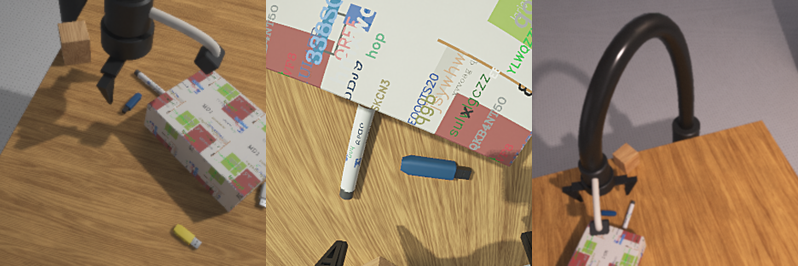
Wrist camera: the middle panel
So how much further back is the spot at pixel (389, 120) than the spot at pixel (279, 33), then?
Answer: 0.081 m
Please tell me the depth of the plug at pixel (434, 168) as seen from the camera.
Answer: 0.159 m
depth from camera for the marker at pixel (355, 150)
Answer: 0.157 m
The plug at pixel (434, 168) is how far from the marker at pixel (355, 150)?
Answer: 0.055 m
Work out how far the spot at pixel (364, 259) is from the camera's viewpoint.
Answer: 0.230 m
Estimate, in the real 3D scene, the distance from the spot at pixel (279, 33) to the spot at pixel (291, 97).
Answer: 0.085 m
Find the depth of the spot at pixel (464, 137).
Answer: 0.091 m
